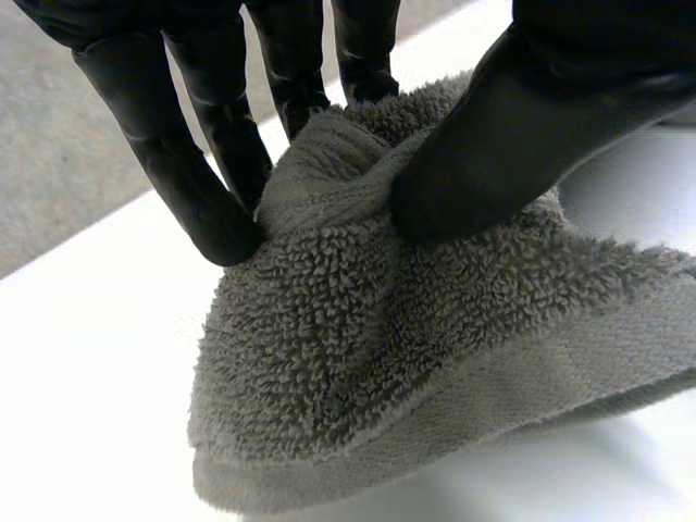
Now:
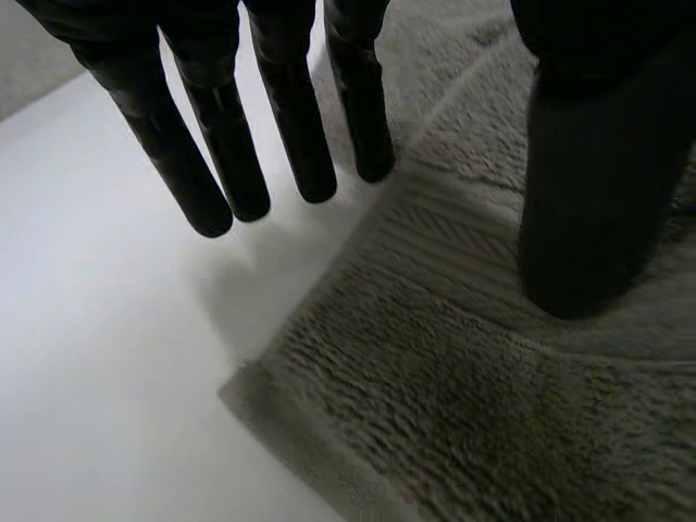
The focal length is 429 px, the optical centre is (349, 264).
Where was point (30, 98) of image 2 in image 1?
[116, 206]
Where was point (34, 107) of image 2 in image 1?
[118, 213]
